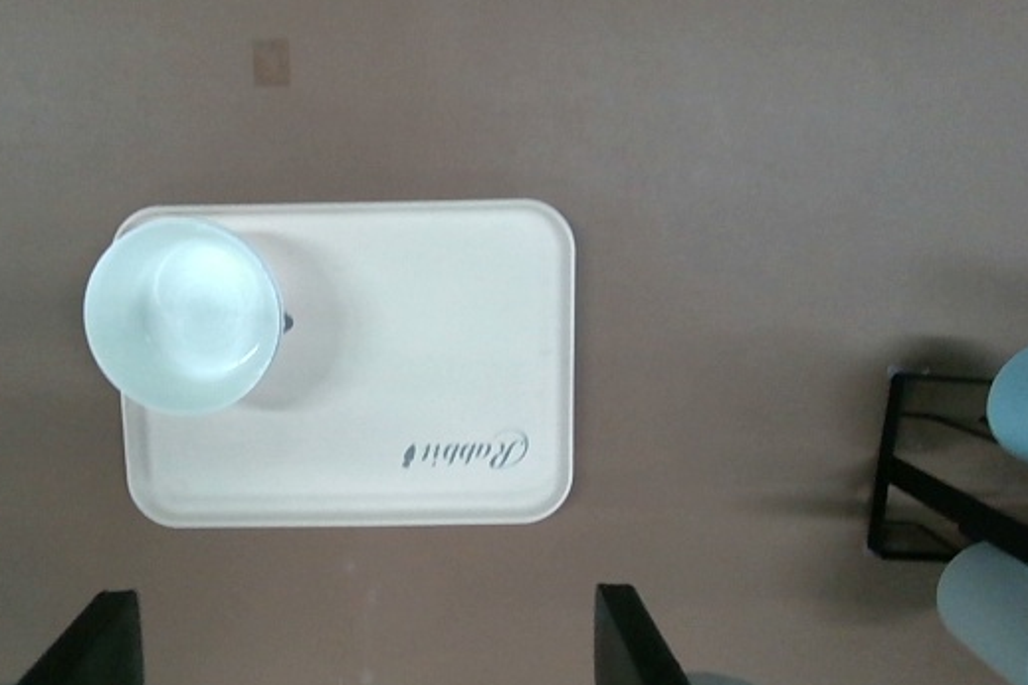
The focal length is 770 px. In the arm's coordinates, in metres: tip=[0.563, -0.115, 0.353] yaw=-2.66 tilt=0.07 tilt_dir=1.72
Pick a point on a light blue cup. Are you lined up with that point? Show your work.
Light blue cup: pixel (1019, 391)
Spot straight below the gripper: (416, 322)
Gap right in the picture ≈ 0.331 m
Gap up in the picture ≈ -0.027 m
Picture right, in the arm's axes = (cos(yaw), sin(yaw)) = (cos(-2.66), sin(-2.66)) = (-0.886, -0.463)
Picture up, in the arm's axes = (-sin(yaw), cos(yaw)) = (0.463, -0.886)
Move = gap right × picture right + gap up × picture up = 0.331 × (-0.886, -0.463) + (-0.027) × (0.463, -0.886) = (-0.306, -0.129) m
New position = tip + move = (0.563, -0.115) + (-0.306, -0.129) = (0.257, -0.244) m
Length of the move = √((-0.306)² + (-0.129)²) = 0.332 m
Lined up (within 0.02 m)? 0.332 ≥ 0.02, so no
